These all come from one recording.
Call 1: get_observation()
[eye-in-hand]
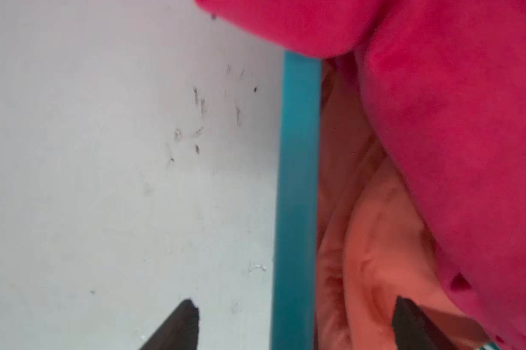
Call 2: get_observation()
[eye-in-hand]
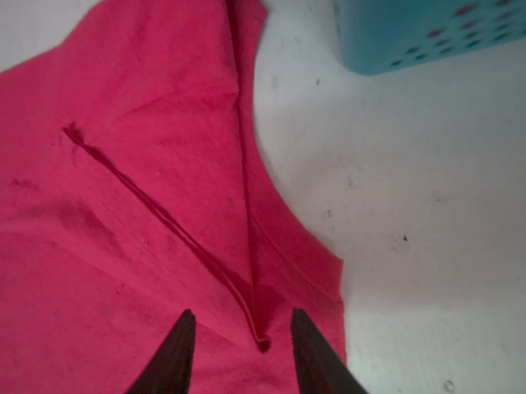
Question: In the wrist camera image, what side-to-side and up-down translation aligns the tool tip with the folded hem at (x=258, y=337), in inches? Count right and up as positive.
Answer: +0.4, -1.7

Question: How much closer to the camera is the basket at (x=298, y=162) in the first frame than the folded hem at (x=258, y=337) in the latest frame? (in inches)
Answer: 1.6

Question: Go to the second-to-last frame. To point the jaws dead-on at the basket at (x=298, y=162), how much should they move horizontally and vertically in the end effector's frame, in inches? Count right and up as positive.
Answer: +0.1, +1.7

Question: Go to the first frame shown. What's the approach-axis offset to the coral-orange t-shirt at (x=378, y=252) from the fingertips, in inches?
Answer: 1.7

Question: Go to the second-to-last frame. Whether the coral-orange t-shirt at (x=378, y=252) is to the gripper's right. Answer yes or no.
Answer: yes

